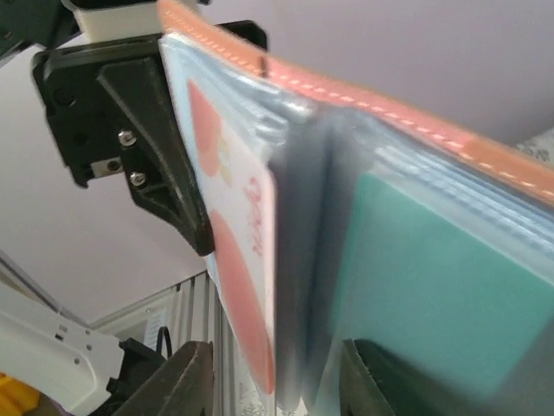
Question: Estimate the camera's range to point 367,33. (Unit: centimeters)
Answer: About 57.6 centimetres from the camera.

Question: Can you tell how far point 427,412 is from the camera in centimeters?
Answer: I'd estimate 6.0 centimetres.

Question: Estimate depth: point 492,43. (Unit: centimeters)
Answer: I'd estimate 60.2 centimetres.

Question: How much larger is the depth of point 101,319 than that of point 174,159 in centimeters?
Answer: That's about 63.3 centimetres.

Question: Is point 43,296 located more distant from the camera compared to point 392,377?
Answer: yes

